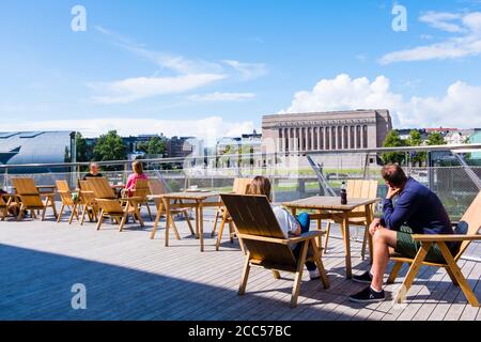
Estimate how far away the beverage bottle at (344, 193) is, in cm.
504.7
